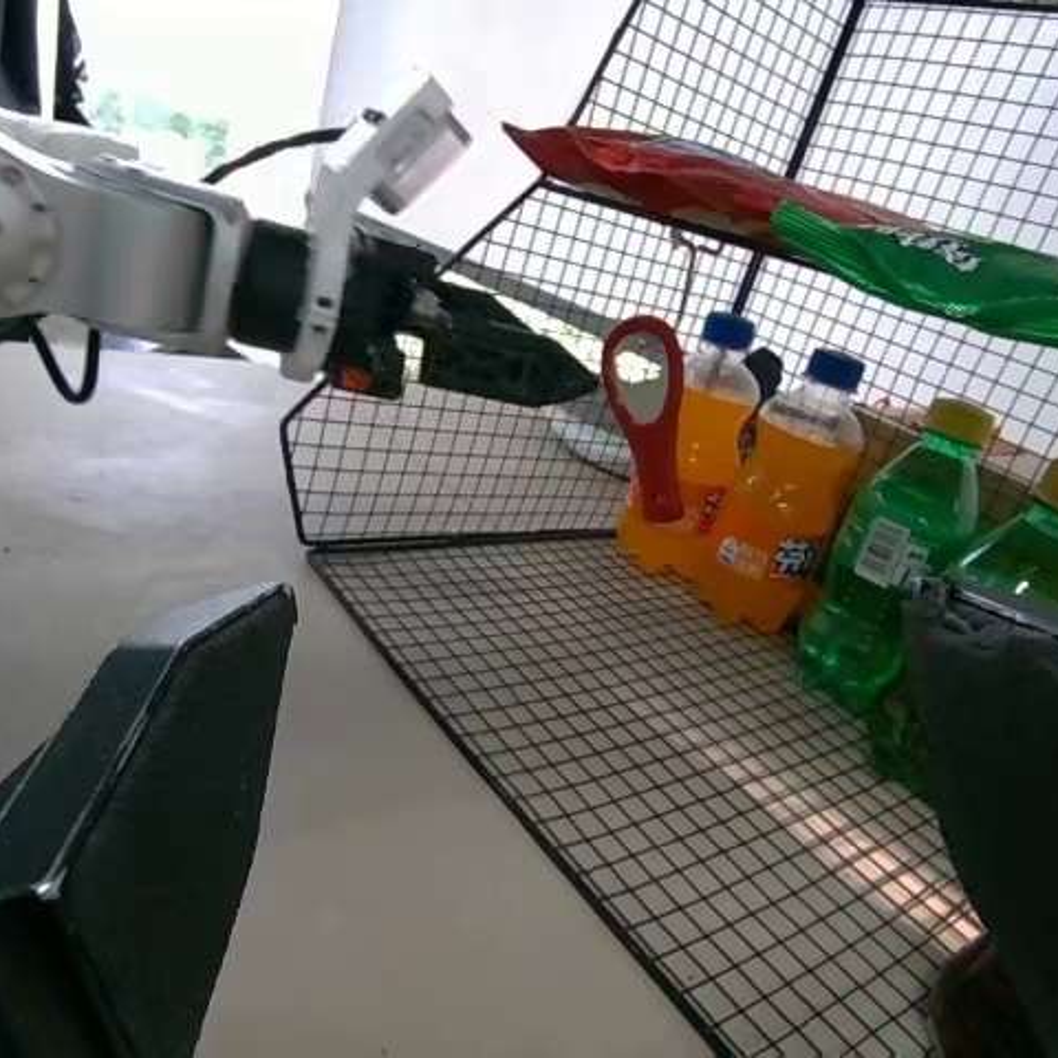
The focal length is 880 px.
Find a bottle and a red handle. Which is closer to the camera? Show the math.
Bottle: pixel (779, 512), depth ≈ 45.2 cm
Red handle: pixel (651, 439), depth ≈ 39.0 cm
Compare the depths: 39.0 < 45.2
Closer: red handle
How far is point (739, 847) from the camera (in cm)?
32.5
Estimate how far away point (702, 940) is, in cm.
27.7
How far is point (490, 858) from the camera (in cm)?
28.8
